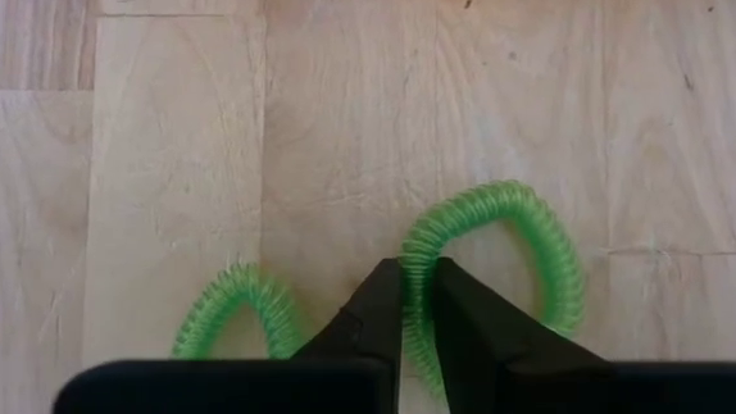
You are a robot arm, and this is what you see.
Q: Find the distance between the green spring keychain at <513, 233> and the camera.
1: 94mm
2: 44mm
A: 1
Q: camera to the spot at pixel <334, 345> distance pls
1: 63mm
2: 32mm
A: 1
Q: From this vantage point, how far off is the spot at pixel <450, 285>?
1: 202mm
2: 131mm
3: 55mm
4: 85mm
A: 4
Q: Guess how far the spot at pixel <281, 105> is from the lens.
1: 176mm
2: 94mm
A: 2
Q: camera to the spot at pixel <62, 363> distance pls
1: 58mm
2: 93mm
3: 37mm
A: 2
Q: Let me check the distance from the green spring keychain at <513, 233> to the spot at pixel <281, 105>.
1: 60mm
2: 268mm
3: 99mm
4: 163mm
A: 1
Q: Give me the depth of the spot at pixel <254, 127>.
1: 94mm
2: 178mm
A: 1
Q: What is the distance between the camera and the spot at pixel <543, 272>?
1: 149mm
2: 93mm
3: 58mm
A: 2
